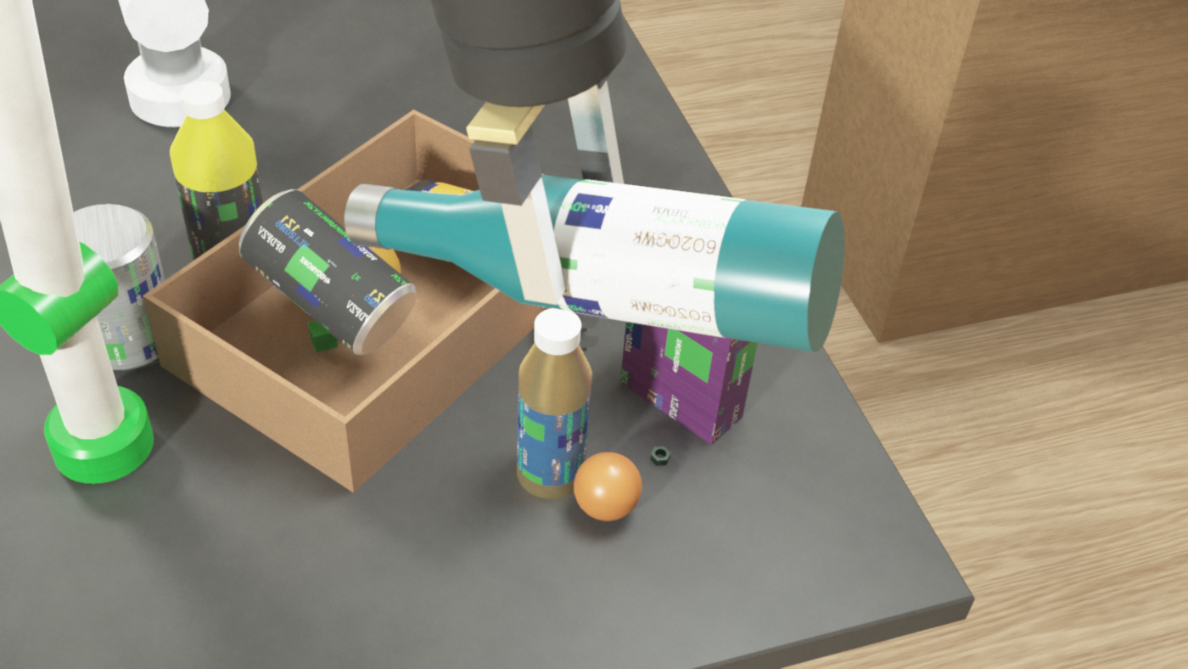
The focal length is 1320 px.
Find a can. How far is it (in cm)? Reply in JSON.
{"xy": [327, 272], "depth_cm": 94.1}
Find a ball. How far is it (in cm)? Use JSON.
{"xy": [608, 486], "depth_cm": 90.6}
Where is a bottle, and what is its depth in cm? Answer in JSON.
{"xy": [638, 255], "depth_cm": 55.7}
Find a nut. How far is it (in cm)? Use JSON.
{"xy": [660, 452], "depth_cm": 98.2}
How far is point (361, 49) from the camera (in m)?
1.338
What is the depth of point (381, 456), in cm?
95.4
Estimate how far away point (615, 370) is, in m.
1.042
